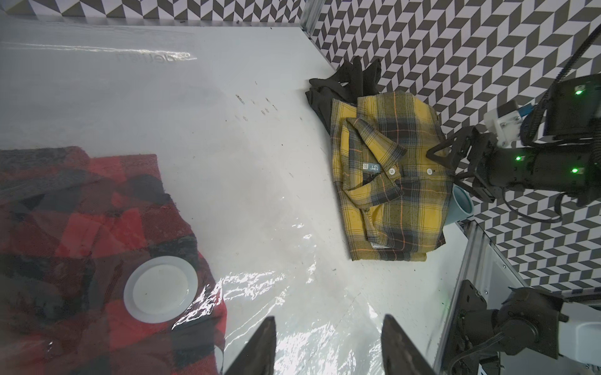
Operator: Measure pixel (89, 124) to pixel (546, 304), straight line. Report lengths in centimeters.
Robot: About 61.5 centimeters.
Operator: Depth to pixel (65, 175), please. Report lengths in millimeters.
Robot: About 195 millimeters.
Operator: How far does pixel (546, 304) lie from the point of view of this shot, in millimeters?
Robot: About 280 millimeters.
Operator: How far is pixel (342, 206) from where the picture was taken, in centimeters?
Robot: About 36.1 centimeters.
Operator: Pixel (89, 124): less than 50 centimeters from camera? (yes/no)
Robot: Yes.
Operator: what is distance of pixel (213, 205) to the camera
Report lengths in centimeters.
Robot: About 27.7 centimeters.
